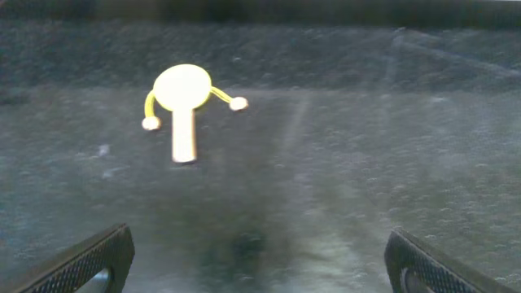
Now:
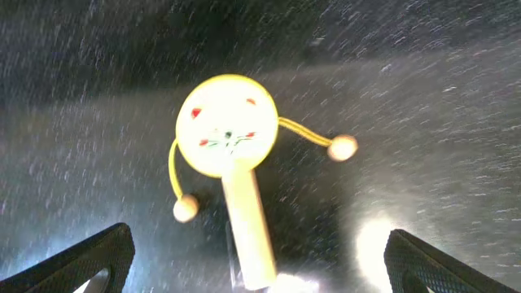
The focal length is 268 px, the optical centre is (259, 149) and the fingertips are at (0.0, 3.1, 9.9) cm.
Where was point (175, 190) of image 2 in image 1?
[147, 114]
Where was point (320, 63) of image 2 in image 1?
[235, 69]
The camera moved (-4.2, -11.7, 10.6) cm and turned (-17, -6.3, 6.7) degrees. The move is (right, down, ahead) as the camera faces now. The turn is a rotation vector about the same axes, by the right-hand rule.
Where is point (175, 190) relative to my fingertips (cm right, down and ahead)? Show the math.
Same point in image 1: (147, 114)
Lens distortion: small
With the camera's turn undone = (147, 114) rotated by (17, 6.3, -6.7) degrees = (165, 43)
Disparity in y = 43 − 190 = -147 px
Pixels from centre = 43 − 149 = -106 px
Depth = (focal length × move down − pixels from centre × move ahead) / disparity = (268 × (-11.7) − (-106) × 10.6) / (-147) = (-3135.6 − (-1123.6)) / (-147) = -2012 / (-147) = 13.7 cm
Right of the camera = (x − centre x) × depth / focal length = (175 − 259) × 13.7 / 268 = -4.3 cm
Down from the camera = (y − centre y) × depth / focal length = (190 − 149) × 13.7 / 268 = 2.1 cm
From the fingertips = (right, down, depth) − fingertips = (-4.3, 2.1, 13.7) − (0.0, 3.1, 9.9) = (-4.3, -1.0, 3.8) cm
Between the fingers? no
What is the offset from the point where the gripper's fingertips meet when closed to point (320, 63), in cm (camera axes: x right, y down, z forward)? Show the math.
Same point in image 1: (235, 69)
Lens distortion: small
With the camera's turn undone = (235, 69) rotated by (17, 6.3, -6.7) degrees = (248, -26)
Disparity in y = -26 − 63 = -89 px
Pixels from centre = -26 − 149 = -175 px
Depth = (focal length × move down − pixels from centre × move ahead) / disparity = (268 × (-11.7) − (-175) × 10.6) / (-89) = (-3135.6 − (-1855)) / (-89) = -1280.6 / (-89) = 14.4 cm
Right of the camera = (x − centre x) × depth / focal length = (320 − 259) × 14.4 / 268 = 3.3 cm
Down from the camera = (y − centre y) × depth / focal length = (63 − 149) × 14.4 / 268 = -4.6 cm
From the fingertips = (right, down, depth) − fingertips = (3.3, -4.6, 14.4) − (0.0, 3.1, 9.9) = (3.3, -7.7, 4.5) cm
Between the fingers? no
